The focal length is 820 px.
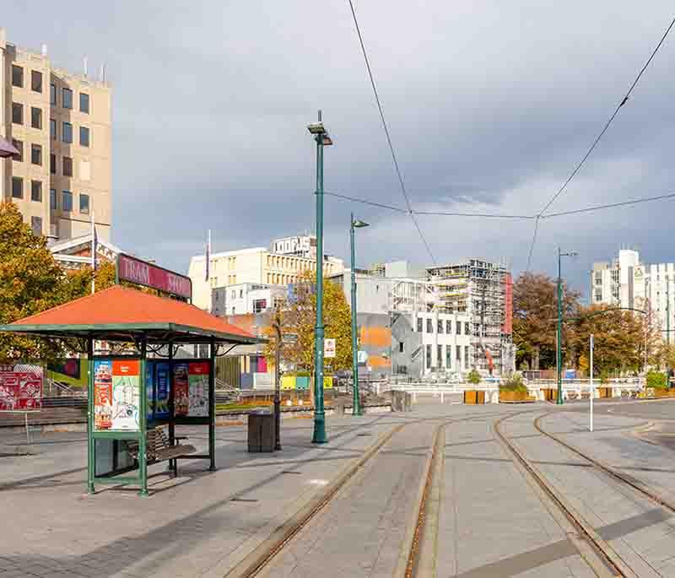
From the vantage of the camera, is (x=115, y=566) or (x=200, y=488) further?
(x=200, y=488)

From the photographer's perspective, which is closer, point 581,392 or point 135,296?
point 135,296

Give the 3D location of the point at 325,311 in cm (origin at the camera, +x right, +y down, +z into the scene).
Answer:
(-83, 155, 5553)

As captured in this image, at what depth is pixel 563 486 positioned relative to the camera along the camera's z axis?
1441 cm

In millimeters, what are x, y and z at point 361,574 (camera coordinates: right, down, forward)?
(237, 2806, 8047)

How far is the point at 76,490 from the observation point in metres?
13.2

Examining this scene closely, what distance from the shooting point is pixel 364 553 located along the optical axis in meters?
8.96

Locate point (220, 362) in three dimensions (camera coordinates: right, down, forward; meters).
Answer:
(-11.11, 6.98, 77.75)

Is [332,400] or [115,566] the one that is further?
[332,400]

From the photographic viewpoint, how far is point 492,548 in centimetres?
919

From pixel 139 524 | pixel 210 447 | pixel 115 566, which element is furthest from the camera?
pixel 210 447

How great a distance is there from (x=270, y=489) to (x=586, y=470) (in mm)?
7179

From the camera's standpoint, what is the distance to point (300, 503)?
12.2m

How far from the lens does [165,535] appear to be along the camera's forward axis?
9.70 meters

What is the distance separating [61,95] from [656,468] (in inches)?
2823

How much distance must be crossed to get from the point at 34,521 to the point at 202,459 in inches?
291

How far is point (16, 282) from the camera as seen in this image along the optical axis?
37.5 m

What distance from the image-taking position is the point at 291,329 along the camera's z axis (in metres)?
53.0

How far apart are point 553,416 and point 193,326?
1183 inches

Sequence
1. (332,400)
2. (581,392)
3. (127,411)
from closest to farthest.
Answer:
(127,411) → (332,400) → (581,392)

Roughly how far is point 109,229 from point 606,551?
7546 cm

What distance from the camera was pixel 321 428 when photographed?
73.9 ft

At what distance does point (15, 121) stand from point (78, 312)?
63391 mm
